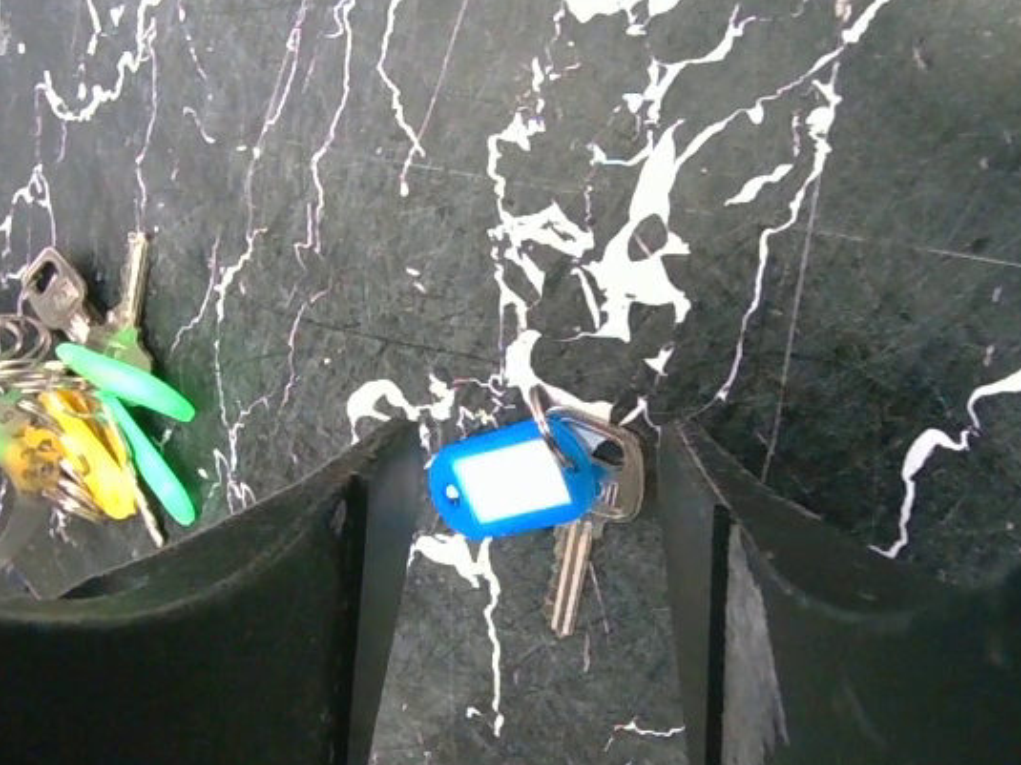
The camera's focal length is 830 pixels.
**How wide should I open the fingers to get around the blue key near <506, 491>?
(A) 0.020 m (B) 0.045 m (C) 0.030 m (D) 0.069 m**
(A)

**Estimate how far the blue key near <506, 491> lies from the yellow key near <107, 477> in the physical scene.
(A) 0.167 m (B) 0.081 m**
(A)

**Which is farther out, the blue key near <506, 491> or the yellow key near <107, 477>?
(A) the blue key (B) the yellow key**
(B)

